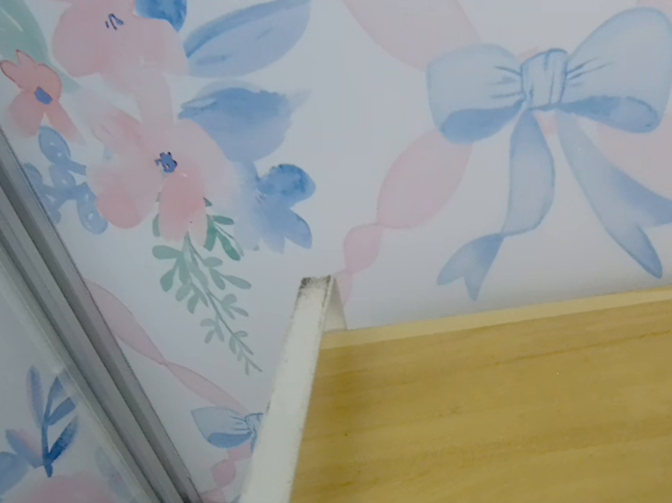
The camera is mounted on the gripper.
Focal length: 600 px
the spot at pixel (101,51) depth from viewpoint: 17.8 inches.
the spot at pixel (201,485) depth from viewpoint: 25.8 inches.
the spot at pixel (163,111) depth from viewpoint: 18.0 inches.
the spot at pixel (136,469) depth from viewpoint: 24.5 inches.
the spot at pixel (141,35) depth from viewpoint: 17.2 inches.
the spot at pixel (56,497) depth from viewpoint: 21.9 inches.
